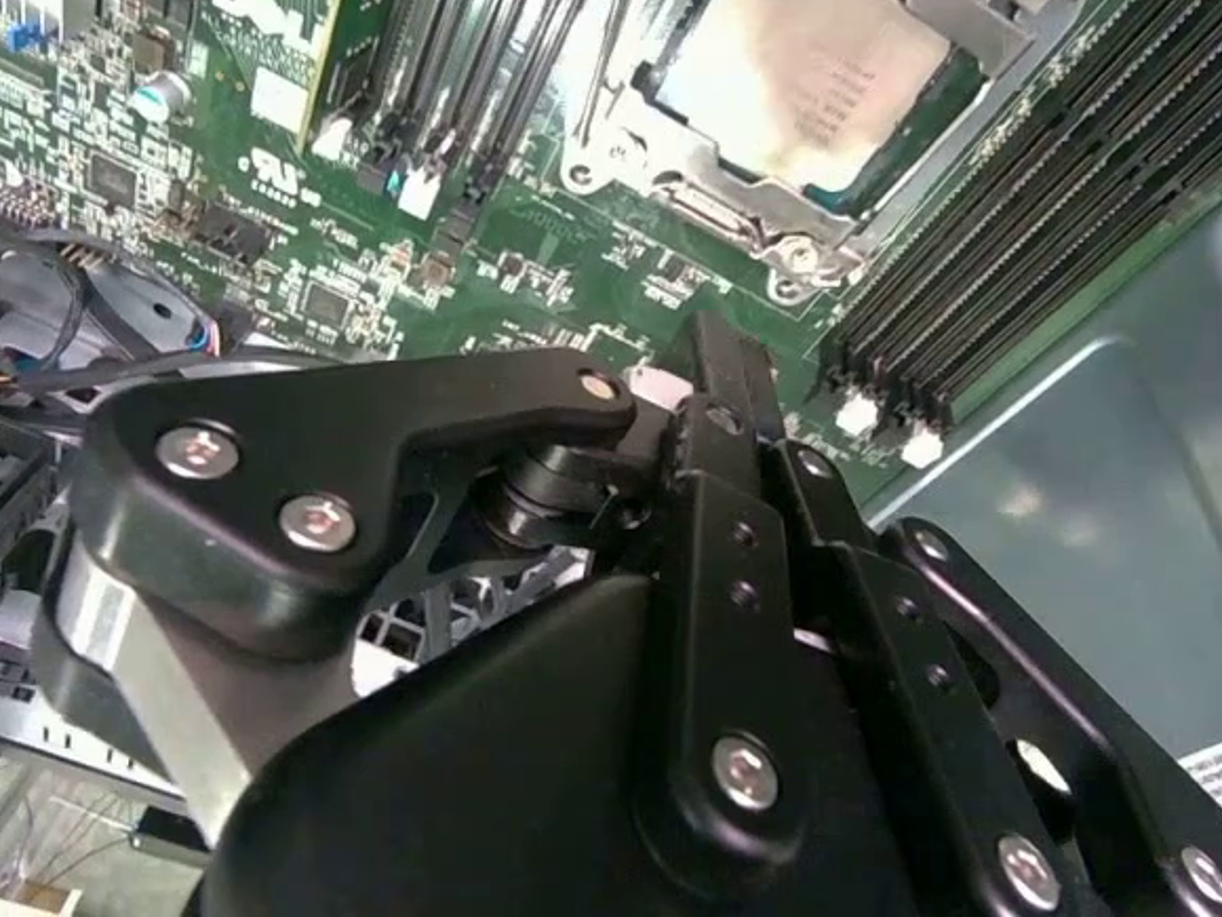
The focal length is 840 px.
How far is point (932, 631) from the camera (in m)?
0.094
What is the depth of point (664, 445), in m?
0.122
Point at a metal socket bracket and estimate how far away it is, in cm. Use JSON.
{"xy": [618, 129], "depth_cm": 17.7}
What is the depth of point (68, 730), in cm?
24.7
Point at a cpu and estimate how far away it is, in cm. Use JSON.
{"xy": [812, 57], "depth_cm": 16.1}
